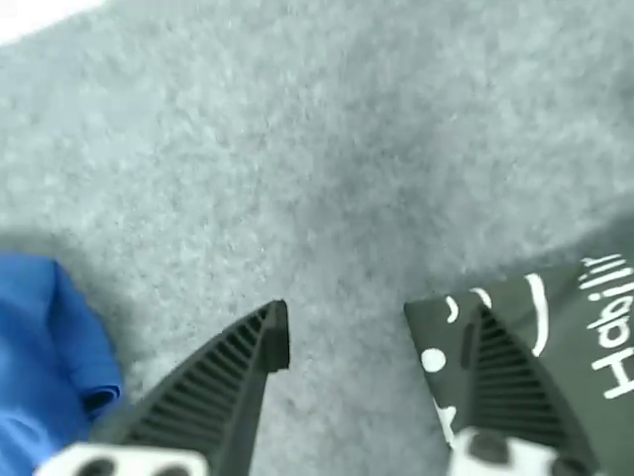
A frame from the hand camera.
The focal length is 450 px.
how far is the point at (255,48) from the point at (488,186) in real life
(in cm)
=> Approximately 14.3 cm.
Let me know the depth of the point at (358,133). (in cm)
=> Estimated at 23.2 cm.
How far is the point at (552,337) from where the picture was taken, in cm?
=> Approximately 21.0 cm.
What's the range from the camera to the point at (444,373), in cm?
=> Approximately 20.6 cm.
Tell me how far into the scene the point at (411,16) sits, measured from the camera. (in cm)
=> The point at (411,16) sits about 23.8 cm away.
Given 50 cm, is the point at (488,186) nearer the camera than that?
=> yes
